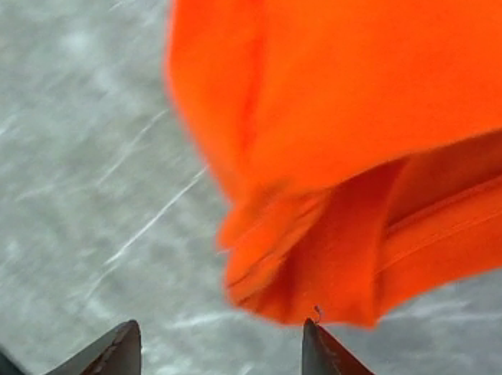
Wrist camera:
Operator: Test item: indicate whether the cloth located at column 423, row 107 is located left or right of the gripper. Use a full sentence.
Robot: Relative to the gripper, the cloth is on the right.
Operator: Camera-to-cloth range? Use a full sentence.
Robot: In camera coordinates, the cloth has a depth of 109 millimetres.
